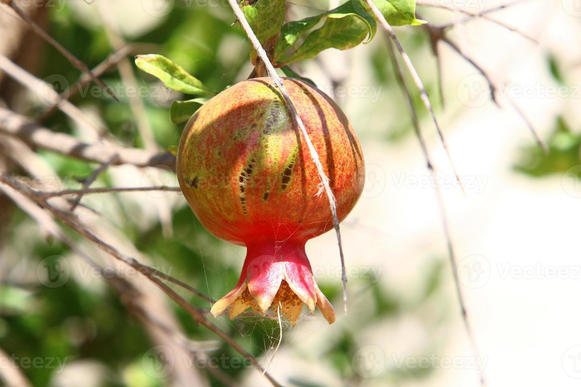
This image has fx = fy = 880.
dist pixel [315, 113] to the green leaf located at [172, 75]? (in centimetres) 7.7 cm
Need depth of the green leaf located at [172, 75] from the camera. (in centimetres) 40.5 cm
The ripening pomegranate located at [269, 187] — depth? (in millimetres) 364 mm
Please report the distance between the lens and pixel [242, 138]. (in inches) 14.3 in
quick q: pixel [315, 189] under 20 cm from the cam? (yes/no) No
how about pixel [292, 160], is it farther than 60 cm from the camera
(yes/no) No
